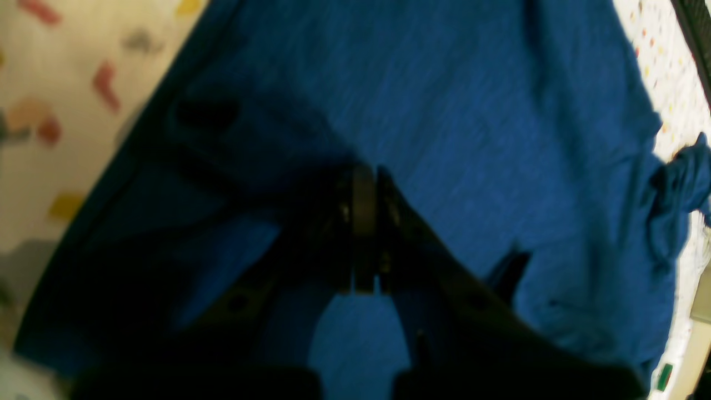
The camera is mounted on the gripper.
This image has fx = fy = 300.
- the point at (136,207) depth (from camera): 3.5 in
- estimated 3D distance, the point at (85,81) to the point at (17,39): 0.6 in
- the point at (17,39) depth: 2.9 in
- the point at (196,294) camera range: 3.9 in
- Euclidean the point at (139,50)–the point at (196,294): 3.0 in
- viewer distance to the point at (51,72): 3.0 in
